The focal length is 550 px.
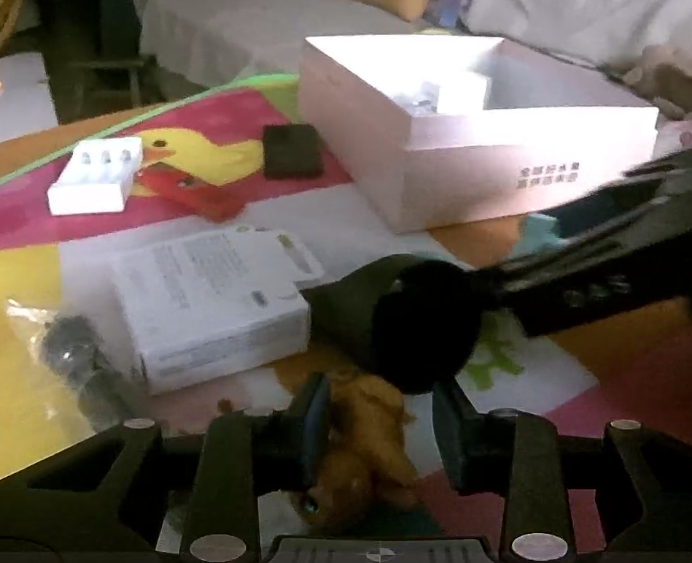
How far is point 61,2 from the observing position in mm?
2935

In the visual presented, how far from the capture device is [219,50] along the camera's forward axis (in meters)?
1.193

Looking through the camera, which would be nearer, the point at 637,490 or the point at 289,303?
the point at 637,490

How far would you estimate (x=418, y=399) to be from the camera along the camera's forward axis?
0.202m

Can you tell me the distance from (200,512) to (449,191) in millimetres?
246

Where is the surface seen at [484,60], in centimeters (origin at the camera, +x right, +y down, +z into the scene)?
(12.5, -20.2, 46.0)

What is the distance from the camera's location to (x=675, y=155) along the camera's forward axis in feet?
0.740

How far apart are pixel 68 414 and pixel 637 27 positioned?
44.33 inches

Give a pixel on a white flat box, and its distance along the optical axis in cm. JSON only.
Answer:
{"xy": [216, 301], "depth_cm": 20.4}

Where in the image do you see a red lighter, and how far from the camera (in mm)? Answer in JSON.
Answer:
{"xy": [190, 192], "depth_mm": 314}

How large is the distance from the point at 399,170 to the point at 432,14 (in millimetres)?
1233

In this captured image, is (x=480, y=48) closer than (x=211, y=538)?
No

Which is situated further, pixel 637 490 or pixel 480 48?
pixel 480 48

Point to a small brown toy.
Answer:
(362, 447)

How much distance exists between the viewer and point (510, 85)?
0.462 meters

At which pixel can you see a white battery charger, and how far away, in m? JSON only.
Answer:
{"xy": [95, 174], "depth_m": 0.322}

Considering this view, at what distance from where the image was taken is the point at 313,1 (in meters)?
1.394

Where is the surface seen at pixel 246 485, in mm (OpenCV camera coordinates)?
(-15, 30, 76)

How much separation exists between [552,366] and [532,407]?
1.03 inches

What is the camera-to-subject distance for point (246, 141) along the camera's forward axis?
0.394 metres

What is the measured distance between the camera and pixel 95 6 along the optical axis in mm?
1912
